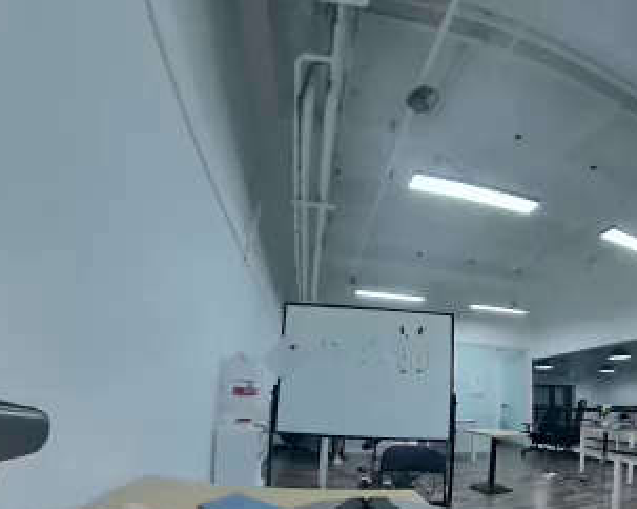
For the spot at pixel <347, 360> and the spot at pixel <530, 173>, which is farther from the camera? -> The spot at pixel <530, 173>
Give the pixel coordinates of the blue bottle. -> Not visible
